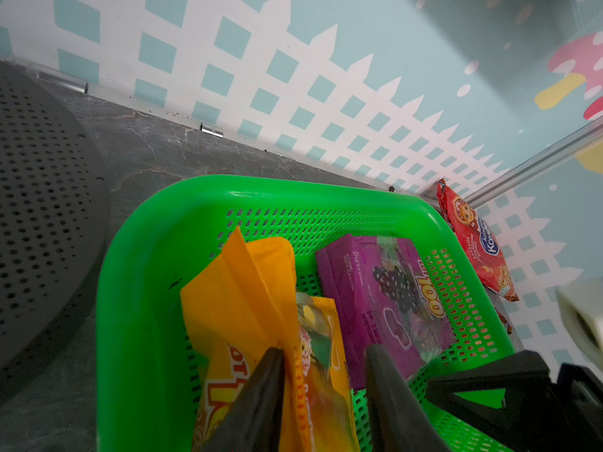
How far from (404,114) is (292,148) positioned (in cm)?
19.4

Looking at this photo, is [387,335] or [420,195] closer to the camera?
[387,335]

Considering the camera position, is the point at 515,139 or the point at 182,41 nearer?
the point at 182,41

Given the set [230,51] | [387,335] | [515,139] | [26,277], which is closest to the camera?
[26,277]

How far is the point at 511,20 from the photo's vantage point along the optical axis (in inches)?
11.80

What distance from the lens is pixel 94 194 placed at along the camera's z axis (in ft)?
0.512

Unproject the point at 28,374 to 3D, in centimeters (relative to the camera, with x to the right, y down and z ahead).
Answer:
(-15.4, 7.9, 15.8)

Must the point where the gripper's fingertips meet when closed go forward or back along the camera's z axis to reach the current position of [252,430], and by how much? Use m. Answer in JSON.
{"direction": "back", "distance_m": 0.035}

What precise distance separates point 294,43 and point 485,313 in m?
0.379

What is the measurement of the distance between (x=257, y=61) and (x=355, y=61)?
0.122m

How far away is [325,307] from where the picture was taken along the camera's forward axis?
20.6cm

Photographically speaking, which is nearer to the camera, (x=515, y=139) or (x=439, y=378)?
(x=439, y=378)

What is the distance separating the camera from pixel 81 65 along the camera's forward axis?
0.274 meters

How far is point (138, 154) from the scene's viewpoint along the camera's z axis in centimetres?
25.5

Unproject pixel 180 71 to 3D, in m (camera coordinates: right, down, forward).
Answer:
(-0.135, -0.164, 0.294)

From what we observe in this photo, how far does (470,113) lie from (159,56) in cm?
47.8

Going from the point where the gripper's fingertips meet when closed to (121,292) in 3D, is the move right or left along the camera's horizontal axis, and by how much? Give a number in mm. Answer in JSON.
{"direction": "left", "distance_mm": 87}

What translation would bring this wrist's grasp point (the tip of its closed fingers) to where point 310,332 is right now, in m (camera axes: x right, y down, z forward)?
(-0.001, 0.021, 0.081)

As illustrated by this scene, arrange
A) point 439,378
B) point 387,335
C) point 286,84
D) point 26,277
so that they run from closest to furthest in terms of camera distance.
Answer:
point 26,277 < point 439,378 < point 387,335 < point 286,84

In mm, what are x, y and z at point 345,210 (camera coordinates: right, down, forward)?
(44, -14, 247)

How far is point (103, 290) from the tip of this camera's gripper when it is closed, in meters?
0.096

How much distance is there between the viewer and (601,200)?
1.653 feet

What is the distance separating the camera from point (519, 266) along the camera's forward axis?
24.25 inches

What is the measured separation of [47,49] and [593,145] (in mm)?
948

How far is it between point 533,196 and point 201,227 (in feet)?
2.612

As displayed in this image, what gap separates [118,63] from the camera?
0.910ft

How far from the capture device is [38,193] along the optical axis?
14.4 cm
